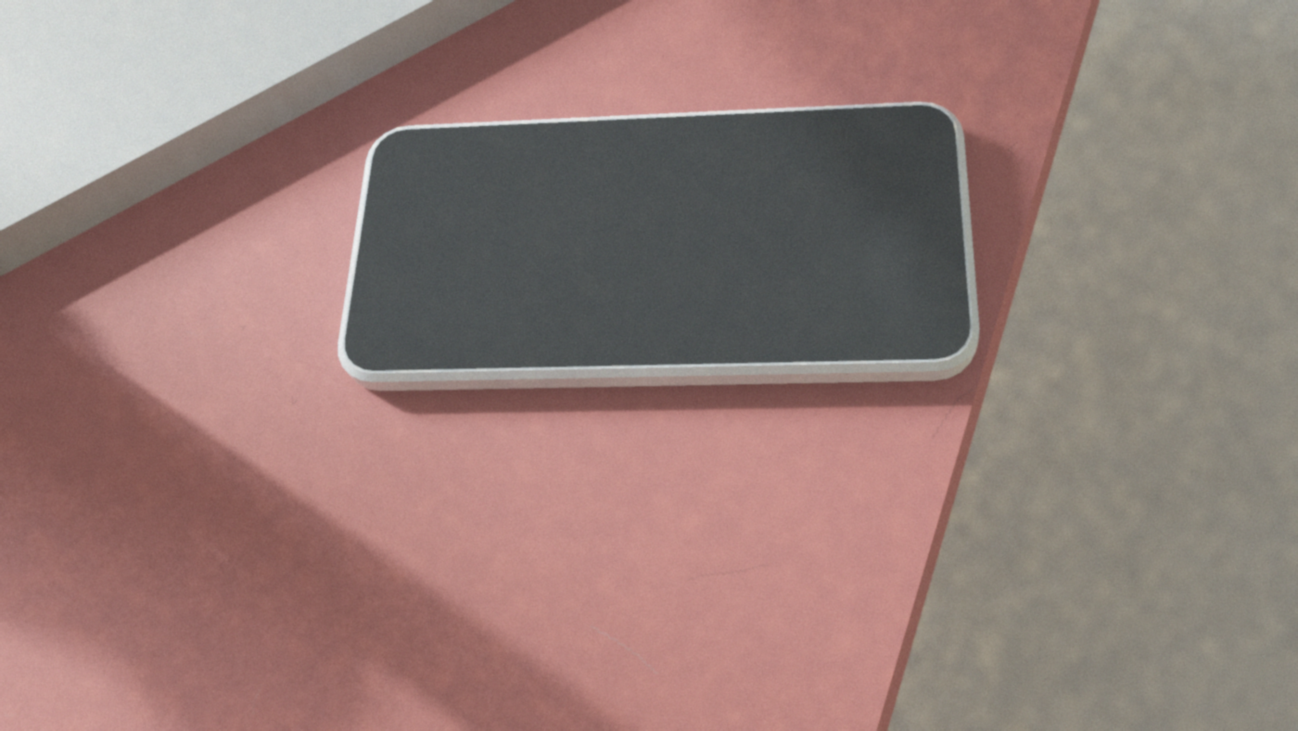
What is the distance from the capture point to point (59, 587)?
277mm

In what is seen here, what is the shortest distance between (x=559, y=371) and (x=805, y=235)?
0.063m

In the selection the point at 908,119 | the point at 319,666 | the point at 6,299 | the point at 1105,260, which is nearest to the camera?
the point at 319,666

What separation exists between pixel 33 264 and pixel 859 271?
20.5cm

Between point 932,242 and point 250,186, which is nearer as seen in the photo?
point 932,242

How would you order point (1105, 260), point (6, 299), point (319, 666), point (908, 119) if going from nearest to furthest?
point (319, 666), point (908, 119), point (6, 299), point (1105, 260)

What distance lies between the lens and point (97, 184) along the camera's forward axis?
1.008 feet

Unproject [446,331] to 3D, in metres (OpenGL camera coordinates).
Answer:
(-0.046, 0.008, -0.282)

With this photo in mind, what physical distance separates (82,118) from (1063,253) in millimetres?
1021

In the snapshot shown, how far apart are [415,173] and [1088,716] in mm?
883

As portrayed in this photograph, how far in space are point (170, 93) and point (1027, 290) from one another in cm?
98.1

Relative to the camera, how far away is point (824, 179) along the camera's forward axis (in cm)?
28.5

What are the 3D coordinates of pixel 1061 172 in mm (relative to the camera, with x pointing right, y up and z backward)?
(401, 188, -1220)

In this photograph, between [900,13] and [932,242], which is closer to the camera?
[932,242]

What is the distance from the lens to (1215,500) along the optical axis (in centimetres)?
106.9

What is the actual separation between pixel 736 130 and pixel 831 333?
5.7cm

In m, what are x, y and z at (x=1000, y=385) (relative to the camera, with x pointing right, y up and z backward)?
(0.319, -0.018, -1.137)

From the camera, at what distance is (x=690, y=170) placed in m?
0.291

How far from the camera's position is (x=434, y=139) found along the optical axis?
0.304 m

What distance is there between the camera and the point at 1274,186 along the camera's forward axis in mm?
1183

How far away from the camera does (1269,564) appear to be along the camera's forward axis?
1.041 meters

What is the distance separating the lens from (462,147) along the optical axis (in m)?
0.302
